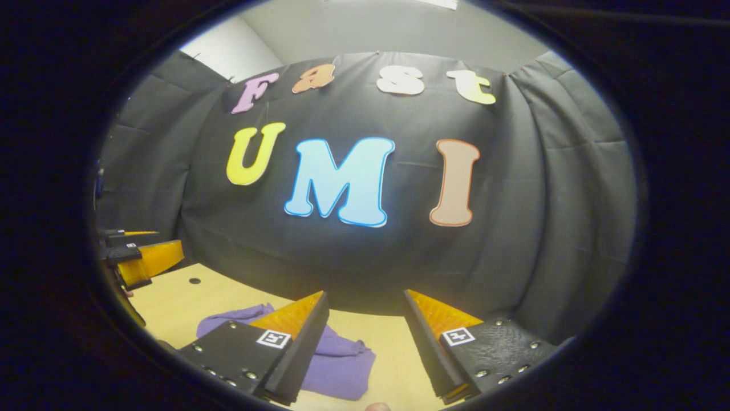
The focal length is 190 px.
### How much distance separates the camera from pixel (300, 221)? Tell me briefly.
Roughly 56.5 cm from the viewpoint.

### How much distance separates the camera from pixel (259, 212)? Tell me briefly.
Roughly 58.3 cm from the viewpoint.

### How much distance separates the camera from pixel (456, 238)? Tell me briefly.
Roughly 52.8 cm from the viewpoint.

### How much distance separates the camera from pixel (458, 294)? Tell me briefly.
Roughly 51.6 cm from the viewpoint.

